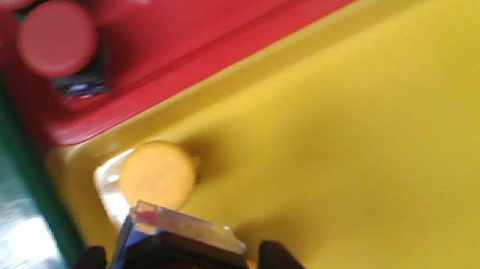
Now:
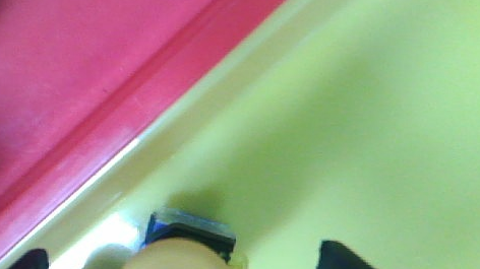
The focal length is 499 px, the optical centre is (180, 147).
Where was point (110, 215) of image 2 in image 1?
[209, 114]
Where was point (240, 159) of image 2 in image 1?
[309, 100]
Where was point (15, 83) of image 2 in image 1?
[171, 8]
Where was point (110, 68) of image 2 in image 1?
[238, 15]
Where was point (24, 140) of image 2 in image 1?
[166, 48]
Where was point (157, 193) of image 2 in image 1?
[246, 107]
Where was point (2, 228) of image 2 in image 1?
[150, 93]
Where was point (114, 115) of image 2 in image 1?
[245, 39]
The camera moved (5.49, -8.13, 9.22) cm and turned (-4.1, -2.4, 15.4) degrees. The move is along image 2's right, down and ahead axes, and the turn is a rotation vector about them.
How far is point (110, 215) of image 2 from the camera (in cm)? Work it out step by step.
Same point in image 1: (209, 114)
Lens distortion: small
Corrected for the turn = (209, 114) rotated by (4.1, 2.4, -15.4) degrees = (215, 69)
Shift in y = 69 - 215 = -146 px
Pixels from centre = 69 - 147 = -78 px
Depth = (focal length · move down - pixels from centre · move ahead) / shift = (499 · (-8.13) - (-78) · 9.22) / (-146) = (-4056.87 - (-719.16)) / (-146) = -3337.71 / (-146) = 22.9 cm
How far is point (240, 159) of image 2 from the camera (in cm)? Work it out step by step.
Same point in image 1: (309, 100)
Lens distortion: small
Corrected for the turn = (309, 100) rotated by (4.1, 2.4, -15.4) degrees = (311, 27)
Shift in y = 27 - 159 = -132 px
Pixels from centre = 27 - 147 = -120 px
Depth = (focal length · move down - pixels from centre · move ahead) / shift = (499 · (-8.13) - (-120) · 9.22) / (-132) = (-4056.87 - (-1106.4)) / (-132) = -2950.47 / (-132) = 22.4 cm
